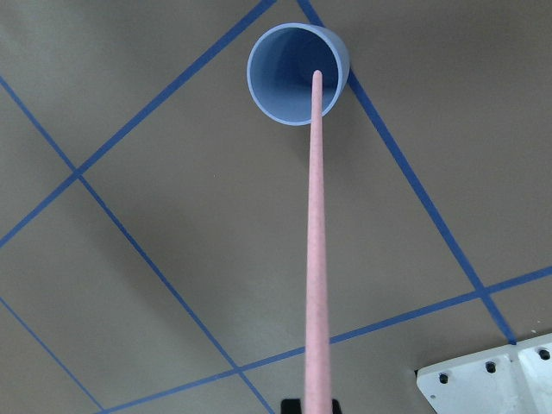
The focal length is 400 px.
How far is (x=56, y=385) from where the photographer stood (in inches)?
34.48

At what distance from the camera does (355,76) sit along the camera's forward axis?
0.401 meters

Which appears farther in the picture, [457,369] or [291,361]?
[291,361]

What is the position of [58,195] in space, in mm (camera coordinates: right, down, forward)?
(-336, -16, 613)

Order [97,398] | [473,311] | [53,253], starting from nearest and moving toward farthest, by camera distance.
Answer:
[473,311]
[53,253]
[97,398]

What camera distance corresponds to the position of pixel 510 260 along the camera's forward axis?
43.2 centimetres

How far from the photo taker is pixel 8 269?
742 millimetres

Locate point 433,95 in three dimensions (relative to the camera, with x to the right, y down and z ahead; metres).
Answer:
(0.151, -0.107, 0.386)

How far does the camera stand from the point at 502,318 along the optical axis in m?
0.465

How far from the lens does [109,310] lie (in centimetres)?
69.6

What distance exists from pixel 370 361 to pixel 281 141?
0.333m

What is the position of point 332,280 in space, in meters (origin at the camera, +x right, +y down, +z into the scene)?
(0.072, 0.098, 0.518)

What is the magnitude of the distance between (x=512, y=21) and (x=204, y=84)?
309 mm

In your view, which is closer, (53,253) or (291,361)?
(291,361)

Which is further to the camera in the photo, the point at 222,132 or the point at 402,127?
the point at 222,132

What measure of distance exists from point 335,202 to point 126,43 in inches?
12.10

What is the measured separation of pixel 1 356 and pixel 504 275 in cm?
102.5

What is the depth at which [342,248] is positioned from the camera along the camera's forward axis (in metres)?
0.492

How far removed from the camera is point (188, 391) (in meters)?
0.725

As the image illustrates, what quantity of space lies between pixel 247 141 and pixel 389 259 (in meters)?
0.221

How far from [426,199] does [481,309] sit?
0.154m

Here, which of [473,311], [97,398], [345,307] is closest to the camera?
[473,311]

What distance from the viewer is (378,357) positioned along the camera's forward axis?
548mm
